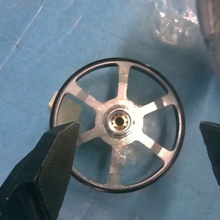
In the real scene, the spoked rotor at (119, 121) and the spot at pixel (127, 14) are separated by 98 millimeters, point to point.
By my estimate, the spot at pixel (127, 14) is 152 millimeters from the camera.
The spot at pixel (67, 171) lies at roughly 87 millimeters from the camera.
Of the spoked rotor at (119, 121) and the spot at pixel (189, 31), the one with the larger depth is the spot at pixel (189, 31).
Relative to the camera, the spot at pixel (195, 203) is deeper than the spot at pixel (46, 172) by 68 millimeters.
The spot at pixel (71, 42) is at a depth of 146 millimeters.
By my estimate, the spot at pixel (141, 88) is 142 millimeters from the camera.
